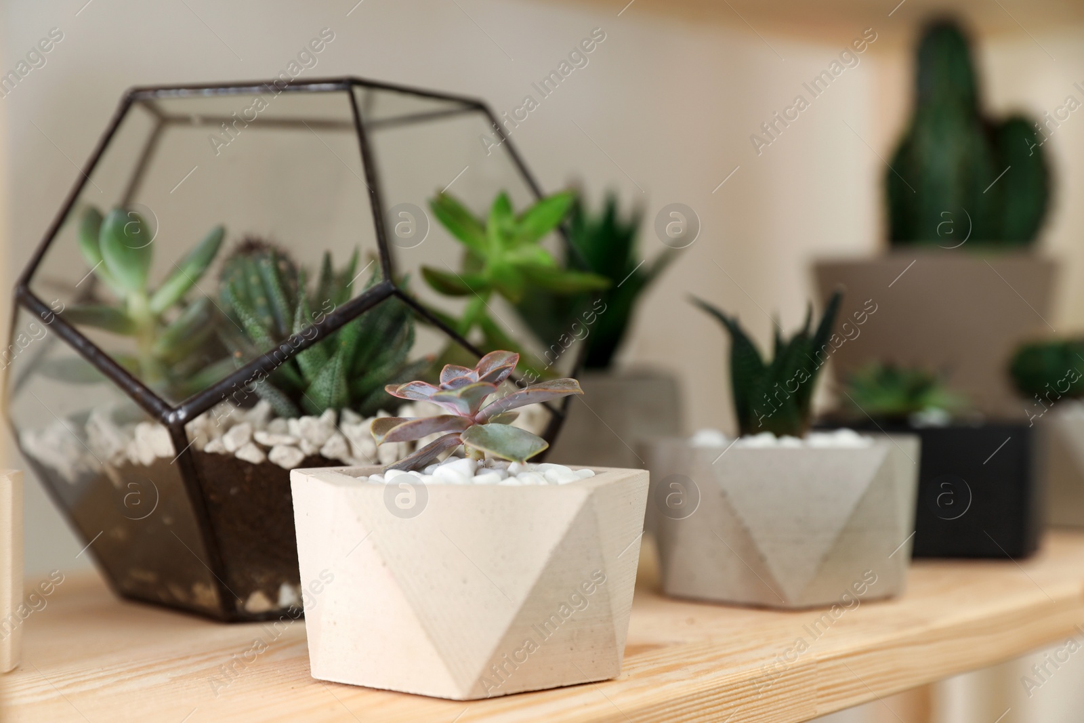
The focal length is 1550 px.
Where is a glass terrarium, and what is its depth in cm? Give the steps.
Pixel: (251, 316)
Edge pixels: (77, 529), (437, 95)
Span in pixels = √((437 − 77)² + (529 − 95)²) = 564 px
Real span ≈ 17.6 cm
Distance from the camera = focal length × real span ÷ span in pixels = 1550 × 17.6 ÷ 564 = 48.4 cm
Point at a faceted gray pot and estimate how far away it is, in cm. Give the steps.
Pixel: (783, 520)
Edge pixels: (648, 522), (913, 520)
Span in pixels = √((913 − 648)² + (522 − 520)²) = 265 px
Real span ≈ 8.5 cm
Distance from the camera = focal length × real span ÷ span in pixels = 1550 × 8.5 ÷ 265 = 49.7 cm
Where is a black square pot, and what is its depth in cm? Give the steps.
Pixel: (971, 488)
Edge pixels: (826, 421), (1038, 542)
Span in pixels = √((1038 − 826)² + (542 − 421)²) = 244 px
Real span ≈ 9.1 cm
Distance from the camera = focal length × real span ÷ span in pixels = 1550 × 9.1 ÷ 244 = 57.8 cm
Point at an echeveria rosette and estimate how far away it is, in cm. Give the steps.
Pixel: (469, 413)
Edge pixels: (372, 430), (582, 391)
Span in pixels = √((582 − 372)² + (430 − 391)²) = 214 px
Real span ≈ 5.9 cm
Distance from the camera = focal length × real span ÷ span in pixels = 1550 × 5.9 ÷ 214 = 42.7 cm
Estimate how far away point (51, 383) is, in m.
0.492
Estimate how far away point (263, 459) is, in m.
0.463
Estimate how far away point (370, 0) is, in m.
0.655
